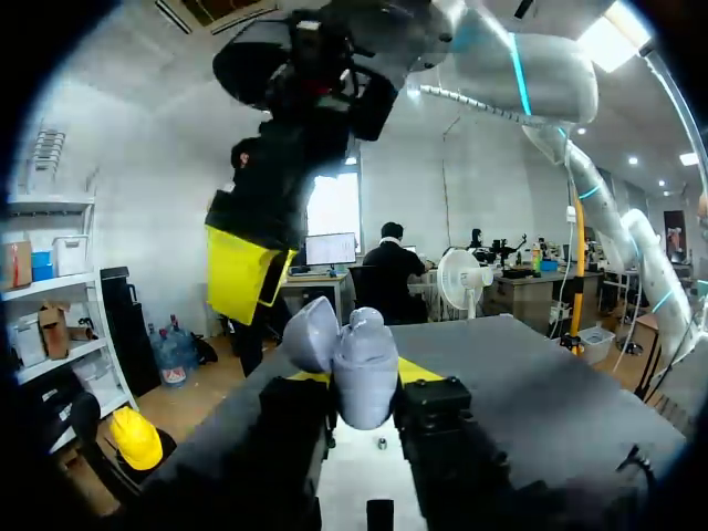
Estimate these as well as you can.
When you look at this photo, can you tell me which of the two, the spot at pixel column 351, row 456 or the lavender earbud case at column 360, row 371, is positioned farther away from the camera that took it?
The spot at pixel column 351, row 456.
How long would a straight line from the spot at pixel column 492, row 377 to the lavender earbud case at column 360, row 371 be?
38 centimetres.
What's nearer the camera in this picture, the spot at pixel column 167, row 274 or the spot at pixel column 516, row 261?
The spot at pixel column 167, row 274.
The spot at pixel column 266, row 201 vs the spot at pixel column 379, row 181: is the first one farther from the camera? (Y/N)
N.
what is distance of the spot at pixel column 336, row 193 to the camera
296 centimetres.
What's the range from the camera to the spot at pixel column 492, row 377?
33 centimetres.
